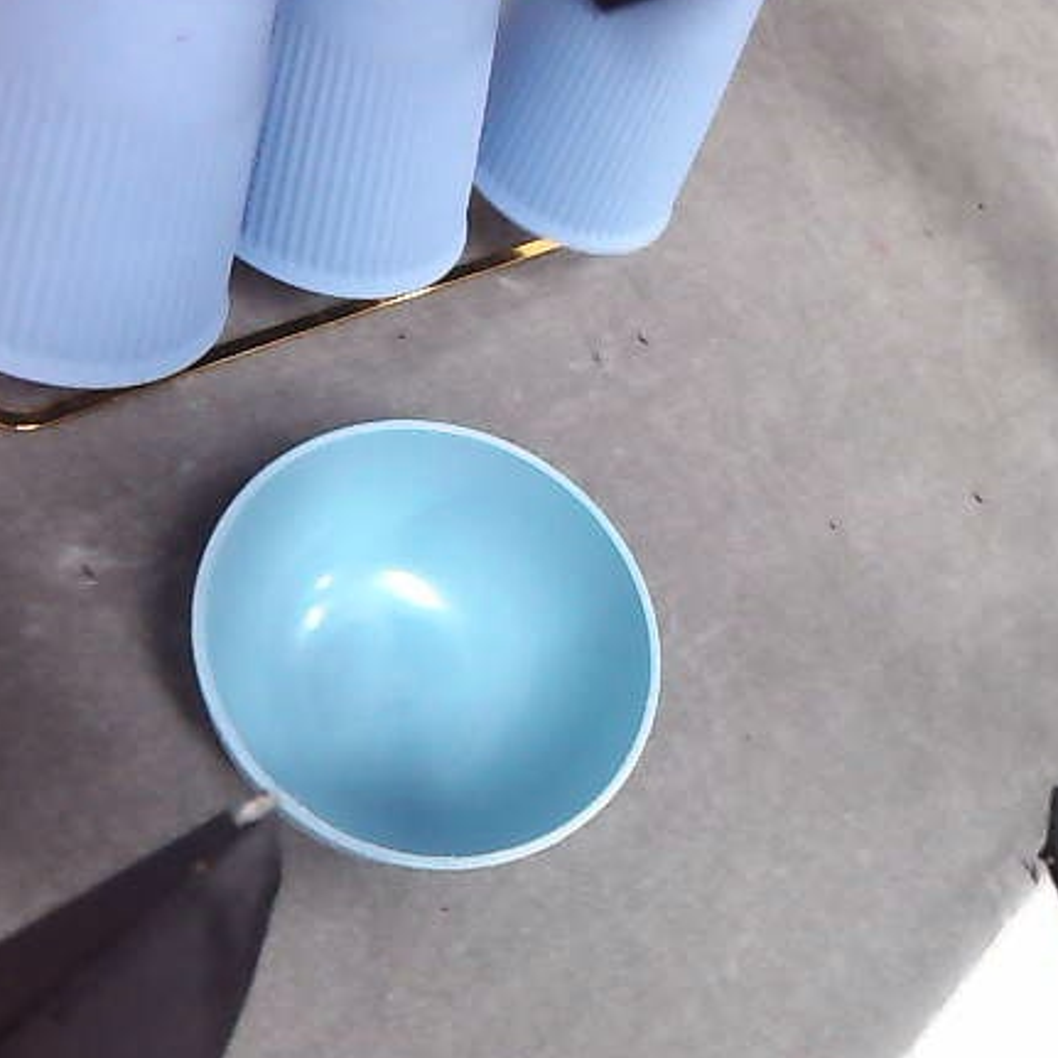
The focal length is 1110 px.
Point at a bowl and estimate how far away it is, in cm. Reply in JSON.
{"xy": [428, 639], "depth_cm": 32.9}
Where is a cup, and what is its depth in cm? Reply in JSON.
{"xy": [62, 204], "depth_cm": 24.2}
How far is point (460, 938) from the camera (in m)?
0.309
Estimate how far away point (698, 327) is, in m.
0.454
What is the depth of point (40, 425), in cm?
31.5
